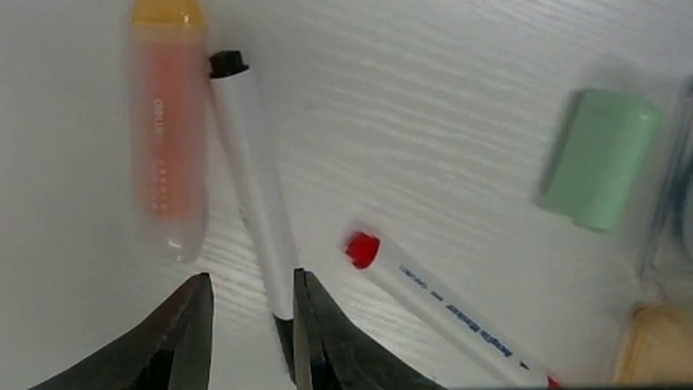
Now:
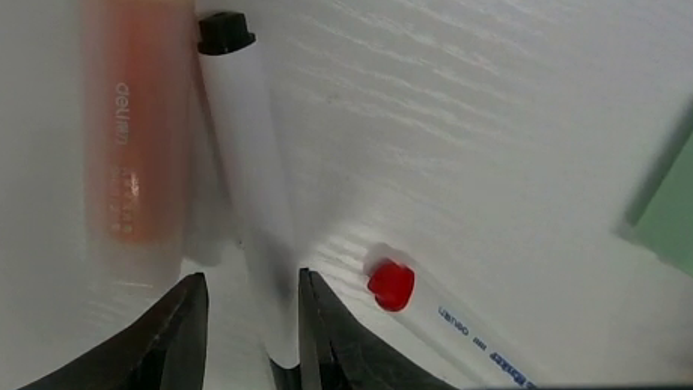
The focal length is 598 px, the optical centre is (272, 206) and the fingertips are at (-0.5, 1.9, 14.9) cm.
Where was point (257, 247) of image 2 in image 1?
[257, 223]
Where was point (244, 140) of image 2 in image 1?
[244, 137]
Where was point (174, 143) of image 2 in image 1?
[194, 142]
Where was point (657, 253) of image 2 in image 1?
[571, 218]
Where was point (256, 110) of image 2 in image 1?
[251, 116]
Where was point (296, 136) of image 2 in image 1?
[282, 136]
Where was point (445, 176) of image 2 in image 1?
[395, 163]
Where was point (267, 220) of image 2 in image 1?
[263, 202]
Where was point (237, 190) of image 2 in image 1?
[240, 174]
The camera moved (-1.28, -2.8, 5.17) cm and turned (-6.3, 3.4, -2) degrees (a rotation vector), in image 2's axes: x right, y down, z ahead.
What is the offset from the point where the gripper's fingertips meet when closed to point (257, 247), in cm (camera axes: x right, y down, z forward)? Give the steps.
Same point in image 1: (257, 223)
Lens distortion: small
Corrected for the turn = (257, 223) rotated by (6.3, -3.4, 2) degrees = (222, 156)
Disparity in y = 156 - 247 = -91 px
Pixels from centre = 156 - 206 = -50 px
Depth = (focal length · move down - pixels from centre · move ahead) / disparity = (598 · (-2.8) - (-50) · 5.17) / (-91) = (-1674.4 - (-258.5)) / (-91) = -1415.9 / (-91) = 15.6 cm
Right of the camera = (x - centre x) · depth / focal length = (257 - 272) · 15.6 / 598 = -0.4 cm
Down from the camera = (y - centre y) · depth / focal length = (247 - 206) · 15.6 / 598 = 1.1 cm
From the fingertips = (right, down, depth) - fingertips = (-0.4, 1.1, 15.6) - (-0.5, 1.9, 14.9) = (0.1, -0.8, 0.7) cm
Between the fingers? maybe
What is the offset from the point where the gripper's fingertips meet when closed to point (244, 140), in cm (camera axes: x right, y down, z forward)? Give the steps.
Same point in image 1: (244, 137)
Lens distortion: small
Corrected for the turn = (244, 137) rotated by (6.3, -3.4, 2) degrees = (211, 67)
Disparity in y = 67 - 140 = -73 px
Pixels from centre = 67 - 206 = -139 px
Depth = (focal length · move down - pixels from centre · move ahead) / disparity = (598 · (-2.8) - (-139) · 5.17) / (-73) = (-1674.4 - (-718.63)) / (-73) = -955.77 / (-73) = 13.1 cm
Right of the camera = (x - centre x) · depth / focal length = (244 - 272) · 13.1 / 598 = -0.6 cm
Down from the camera = (y - centre y) · depth / focal length = (140 - 206) · 13.1 / 598 = -1.4 cm
From the fingertips = (right, down, depth) - fingertips = (-0.6, -1.4, 13.1) - (-0.5, 1.9, 14.9) = (-0.1, -3.3, -1.8) cm
Between the fingers? no
